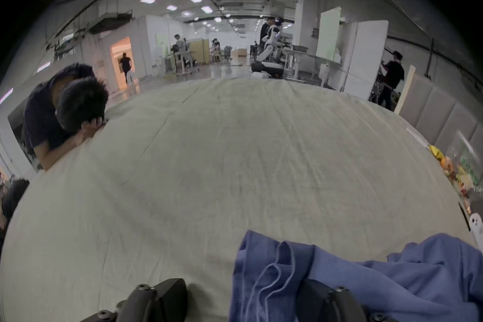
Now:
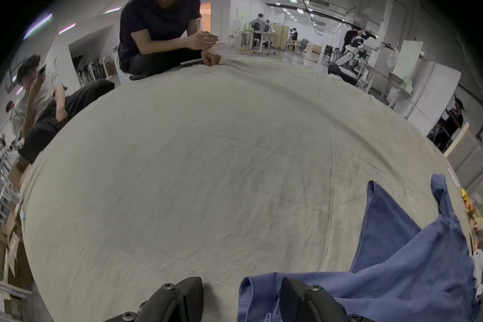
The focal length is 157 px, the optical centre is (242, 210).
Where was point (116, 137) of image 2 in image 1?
out of view
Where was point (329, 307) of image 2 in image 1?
on the gripper
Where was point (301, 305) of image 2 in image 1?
on the gripper
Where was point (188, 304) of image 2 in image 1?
on the gripper
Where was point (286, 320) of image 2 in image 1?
on the gripper
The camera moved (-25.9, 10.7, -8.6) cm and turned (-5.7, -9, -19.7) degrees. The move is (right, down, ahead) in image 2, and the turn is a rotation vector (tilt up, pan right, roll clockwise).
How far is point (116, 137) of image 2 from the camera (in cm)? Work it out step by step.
Match in image 1: out of view, so can't triangulate
Depth ≈ 19.3 cm
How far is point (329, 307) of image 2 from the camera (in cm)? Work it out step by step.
Match in image 1: it moves with the camera, so can't triangulate
Depth ≈ 6.1 cm
